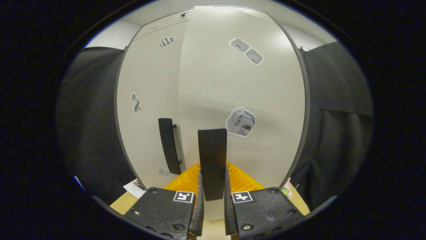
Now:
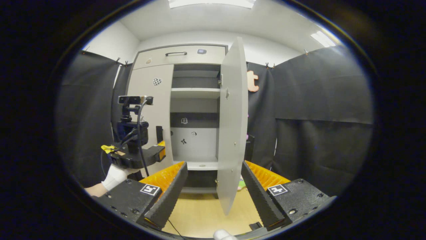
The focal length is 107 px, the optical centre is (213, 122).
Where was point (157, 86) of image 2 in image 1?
[165, 47]
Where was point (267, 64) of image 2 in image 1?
[301, 47]
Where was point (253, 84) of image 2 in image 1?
hidden
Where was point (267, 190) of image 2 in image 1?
on the gripper
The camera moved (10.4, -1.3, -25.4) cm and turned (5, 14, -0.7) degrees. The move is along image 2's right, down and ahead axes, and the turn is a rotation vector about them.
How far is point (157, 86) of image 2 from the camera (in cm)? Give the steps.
In image 1: (165, 47)
Lens distortion: too large to triangulate
Depth ≈ 42.6 cm
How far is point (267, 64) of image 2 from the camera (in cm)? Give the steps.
In image 1: (301, 47)
Lens distortion: too large to triangulate
Depth ≈ 106.7 cm
